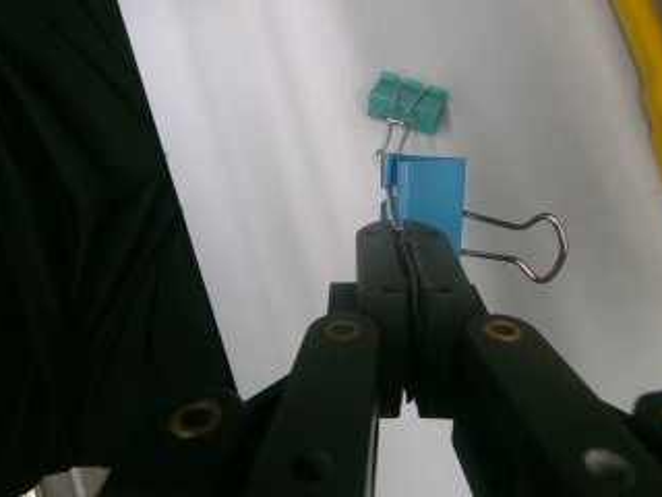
range to the spot at (42, 214): 32.6cm
camera depth of the blue binder clip at (431, 193): 13.0cm
camera range to the spot at (69, 431): 37.5cm
the spot at (42, 214) ↔ the blue binder clip at (431, 193) distance: 30.3cm
the spot at (145, 174) distance to camera: 36.3cm
